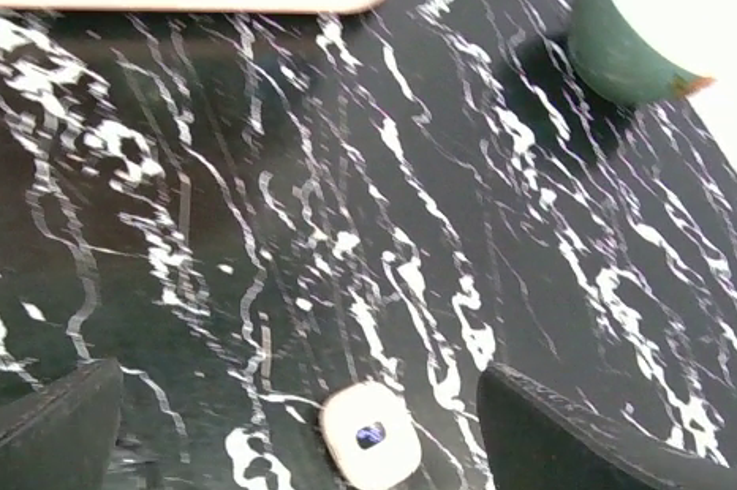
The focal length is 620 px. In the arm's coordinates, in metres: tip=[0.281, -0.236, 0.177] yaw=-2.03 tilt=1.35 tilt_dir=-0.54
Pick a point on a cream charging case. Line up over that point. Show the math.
Cream charging case: pixel (369, 432)
Spot straight below the gripper: (168, 486)
Offset right in the image ≈ 0.094 m
Offset up in the image ≈ 0.030 m
Image right, in the arm's axes = (cos(yaw), sin(yaw)) = (cos(-2.03), sin(-2.03)) = (-0.443, -0.896)
Image up, in the arm's axes = (-sin(yaw), cos(yaw)) = (0.896, -0.443)
Move = offset right × image right + offset up × image up = 0.094 × (-0.443, -0.896) + 0.030 × (0.896, -0.443) = (-0.015, -0.098) m
Goal = tip + move = (0.281, -0.236) + (-0.015, -0.098) = (0.266, -0.334) m
Distance to move = √((-0.015)² + (-0.098)²) = 0.099 m
Already lined up (within 0.02 m)? 0.099 ≥ 0.02, so no
